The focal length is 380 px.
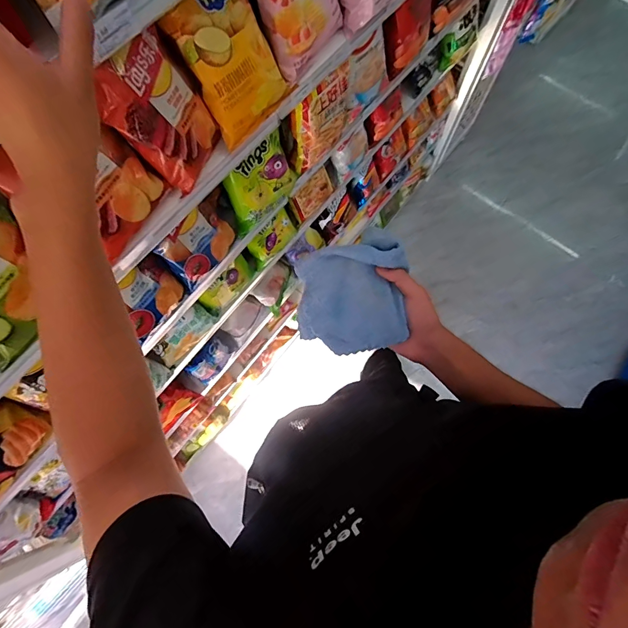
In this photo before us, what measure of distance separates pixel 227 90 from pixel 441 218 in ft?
4.89

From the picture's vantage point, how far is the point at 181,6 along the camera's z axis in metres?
0.44

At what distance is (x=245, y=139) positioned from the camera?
57.3cm

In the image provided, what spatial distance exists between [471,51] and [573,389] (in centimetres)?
145.5

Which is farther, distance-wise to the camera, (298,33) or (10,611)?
(10,611)

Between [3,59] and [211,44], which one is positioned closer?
[3,59]

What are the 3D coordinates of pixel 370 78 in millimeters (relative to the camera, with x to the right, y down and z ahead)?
(120, -502, 784)

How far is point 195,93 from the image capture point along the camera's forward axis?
1.674ft

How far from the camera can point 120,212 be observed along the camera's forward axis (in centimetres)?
48.5

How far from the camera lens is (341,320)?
0.50 meters

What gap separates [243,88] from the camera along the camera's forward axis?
0.52 meters

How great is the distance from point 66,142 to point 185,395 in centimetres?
86.5

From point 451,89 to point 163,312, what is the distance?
1304 millimetres

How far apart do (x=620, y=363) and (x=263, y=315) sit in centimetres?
150.7

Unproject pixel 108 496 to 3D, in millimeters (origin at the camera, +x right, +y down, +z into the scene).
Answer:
(-158, 140, 300)

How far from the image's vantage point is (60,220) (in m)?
0.28

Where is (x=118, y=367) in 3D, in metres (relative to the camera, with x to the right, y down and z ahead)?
(-0.164, 0.045, 0.323)

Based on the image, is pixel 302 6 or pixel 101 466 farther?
pixel 302 6

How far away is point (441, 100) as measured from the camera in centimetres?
135.6

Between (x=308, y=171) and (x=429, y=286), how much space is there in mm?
1256

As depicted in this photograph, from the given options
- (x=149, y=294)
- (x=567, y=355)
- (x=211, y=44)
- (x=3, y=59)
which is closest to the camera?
(x=3, y=59)

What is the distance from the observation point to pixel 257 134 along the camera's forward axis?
0.59 metres

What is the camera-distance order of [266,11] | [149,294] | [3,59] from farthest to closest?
[149,294], [266,11], [3,59]
